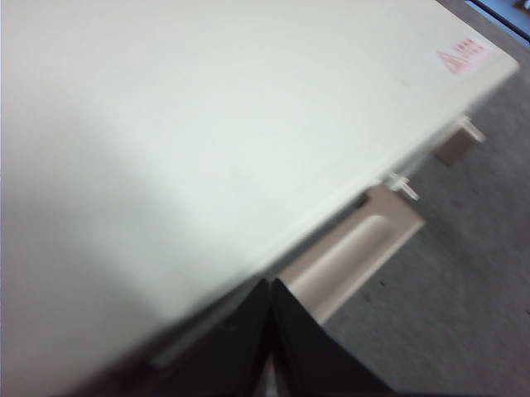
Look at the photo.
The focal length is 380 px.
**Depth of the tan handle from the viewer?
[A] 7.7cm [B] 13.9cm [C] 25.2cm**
[B]

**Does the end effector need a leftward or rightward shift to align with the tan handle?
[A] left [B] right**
[B]

